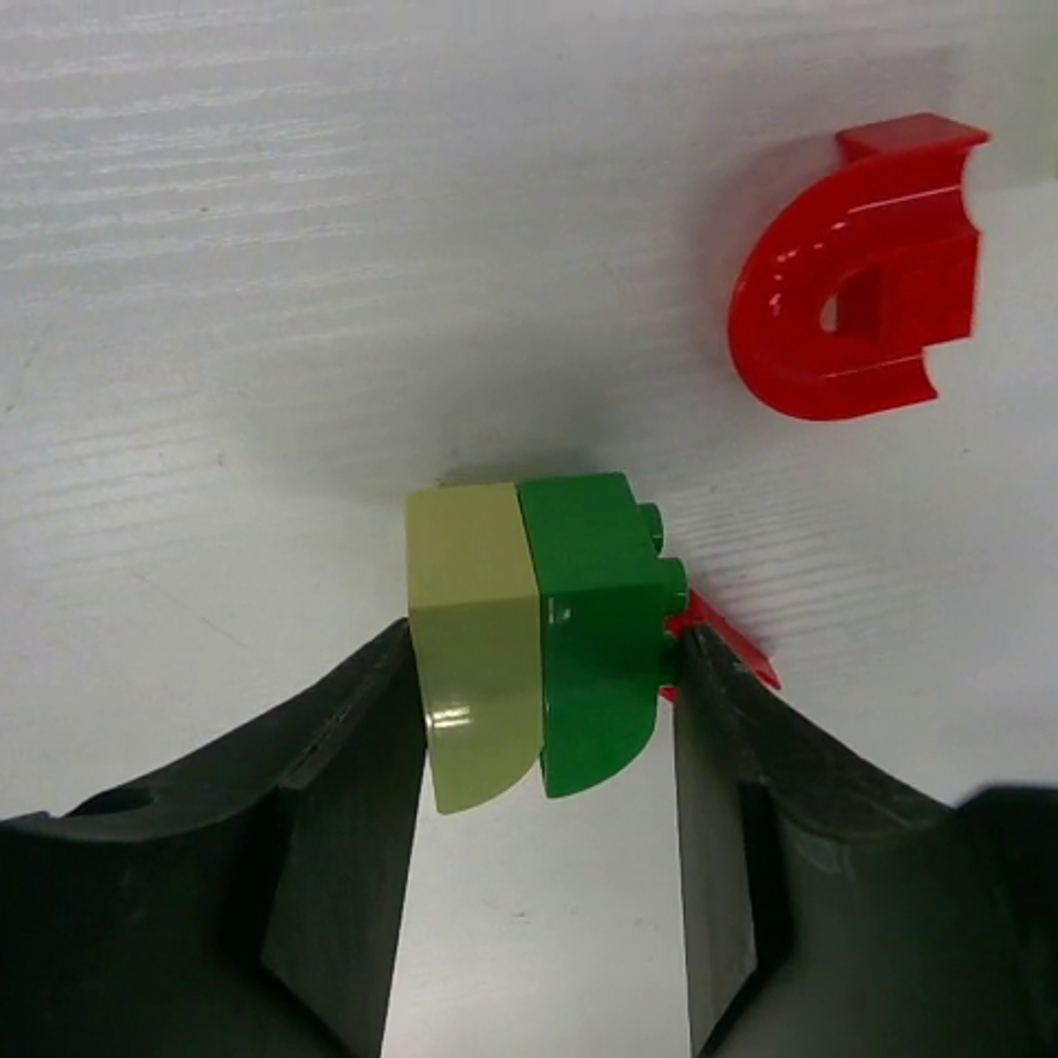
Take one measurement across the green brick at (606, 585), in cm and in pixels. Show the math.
Physical span: about 5.1 cm
Endpoints: (597, 476), (622, 768)
Span in pixels = sqrt((622 - 597)^2 + (768 - 476)^2) = 293 px
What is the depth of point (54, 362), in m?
0.138
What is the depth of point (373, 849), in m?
0.109
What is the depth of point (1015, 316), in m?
0.159
